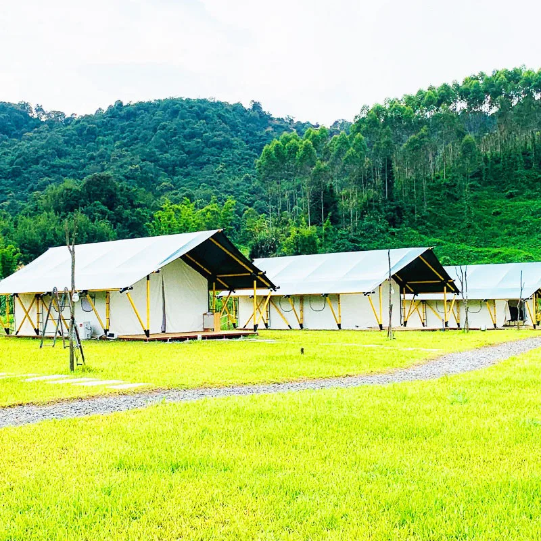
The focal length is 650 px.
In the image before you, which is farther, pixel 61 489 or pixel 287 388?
pixel 287 388

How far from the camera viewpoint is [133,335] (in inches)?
857

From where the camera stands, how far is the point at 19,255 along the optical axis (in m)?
44.5

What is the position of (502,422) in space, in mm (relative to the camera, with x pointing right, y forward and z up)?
(2314, 6527, -1524)

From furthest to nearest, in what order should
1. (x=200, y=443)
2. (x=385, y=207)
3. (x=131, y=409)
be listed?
1. (x=385, y=207)
2. (x=131, y=409)
3. (x=200, y=443)

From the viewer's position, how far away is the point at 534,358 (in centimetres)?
1358

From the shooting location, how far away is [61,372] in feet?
38.9

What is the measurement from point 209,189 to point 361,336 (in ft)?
140

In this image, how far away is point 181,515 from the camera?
13.2 feet

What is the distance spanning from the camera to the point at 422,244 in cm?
5538

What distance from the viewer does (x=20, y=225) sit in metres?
50.6

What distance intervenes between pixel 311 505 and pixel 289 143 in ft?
197

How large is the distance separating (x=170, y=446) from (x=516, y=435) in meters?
3.12

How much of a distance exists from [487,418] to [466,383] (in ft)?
9.48

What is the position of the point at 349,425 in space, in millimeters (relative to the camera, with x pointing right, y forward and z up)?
(786, 6465, -1536)

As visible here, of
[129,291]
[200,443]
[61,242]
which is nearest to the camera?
[200,443]

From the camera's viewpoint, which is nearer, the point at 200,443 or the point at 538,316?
the point at 200,443

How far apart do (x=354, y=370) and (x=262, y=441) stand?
21.2 ft

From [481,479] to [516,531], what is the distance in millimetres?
947

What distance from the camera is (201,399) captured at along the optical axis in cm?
852

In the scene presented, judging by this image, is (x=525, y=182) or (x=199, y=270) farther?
(x=525, y=182)

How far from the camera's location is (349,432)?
616 centimetres

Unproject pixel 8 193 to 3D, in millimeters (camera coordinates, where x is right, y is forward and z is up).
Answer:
(-24458, 60969, 7164)
